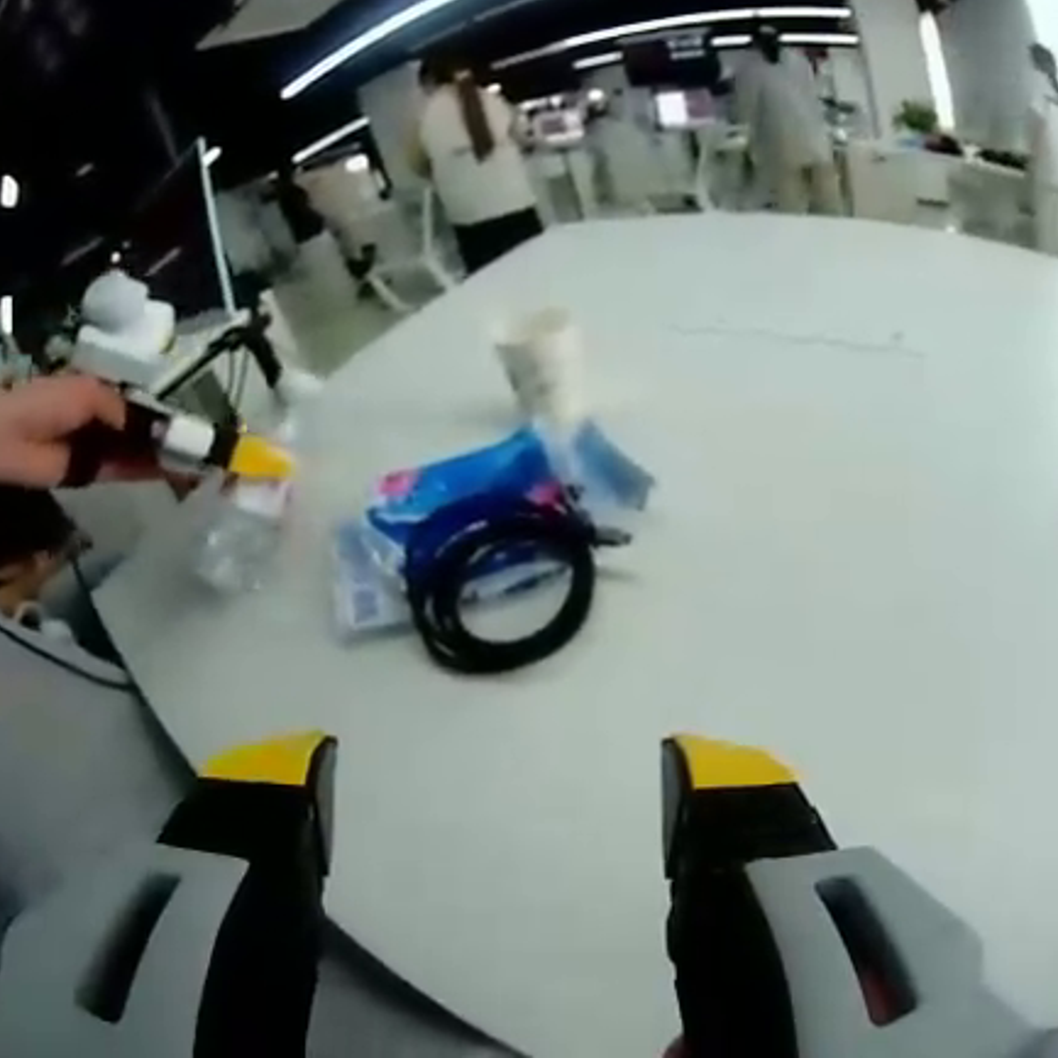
**check: width of the white cup at (541, 343) < 13 centimetres?**
Yes

